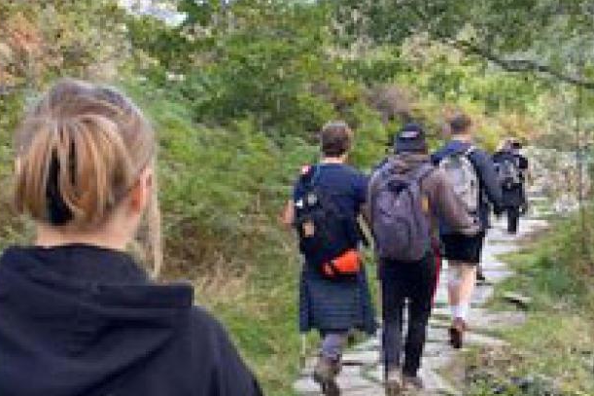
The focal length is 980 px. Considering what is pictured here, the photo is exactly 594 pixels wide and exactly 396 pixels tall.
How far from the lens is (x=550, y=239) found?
313 inches

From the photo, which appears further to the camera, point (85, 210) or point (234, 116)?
point (234, 116)

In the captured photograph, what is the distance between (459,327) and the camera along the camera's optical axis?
5.14m

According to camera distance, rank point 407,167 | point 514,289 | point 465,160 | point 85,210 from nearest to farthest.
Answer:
point 85,210 → point 407,167 → point 465,160 → point 514,289

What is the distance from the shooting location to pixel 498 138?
7704 millimetres

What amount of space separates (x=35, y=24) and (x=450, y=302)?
2.51 meters

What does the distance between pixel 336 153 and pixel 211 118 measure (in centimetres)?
245

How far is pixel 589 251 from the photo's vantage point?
22.9ft

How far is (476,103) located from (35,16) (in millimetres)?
3303

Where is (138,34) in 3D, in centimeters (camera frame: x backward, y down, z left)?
(-513, -84, 82)

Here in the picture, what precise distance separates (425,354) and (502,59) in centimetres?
210

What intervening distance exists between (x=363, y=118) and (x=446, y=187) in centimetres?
198

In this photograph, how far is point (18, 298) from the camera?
1.08 meters

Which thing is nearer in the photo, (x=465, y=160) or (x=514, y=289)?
(x=465, y=160)

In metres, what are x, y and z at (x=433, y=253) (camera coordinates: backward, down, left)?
(-3.92, 0.22, -0.55)

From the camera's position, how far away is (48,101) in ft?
3.59

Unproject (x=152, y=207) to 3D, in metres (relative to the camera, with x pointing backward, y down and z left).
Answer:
(-1.15, 0.01, 0.17)

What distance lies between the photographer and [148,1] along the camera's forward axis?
15.6ft

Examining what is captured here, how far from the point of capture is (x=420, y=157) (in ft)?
13.0

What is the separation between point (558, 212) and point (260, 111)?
10.2 feet

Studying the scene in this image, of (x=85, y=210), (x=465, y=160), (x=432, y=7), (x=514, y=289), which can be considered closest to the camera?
(x=85, y=210)

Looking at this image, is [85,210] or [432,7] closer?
[85,210]

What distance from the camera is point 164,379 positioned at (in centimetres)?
109
